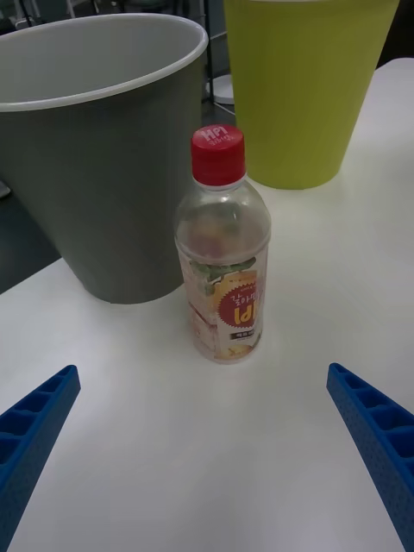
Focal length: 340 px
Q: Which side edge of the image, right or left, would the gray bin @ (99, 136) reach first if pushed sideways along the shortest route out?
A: left
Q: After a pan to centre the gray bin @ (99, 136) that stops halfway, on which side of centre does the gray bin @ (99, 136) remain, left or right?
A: left
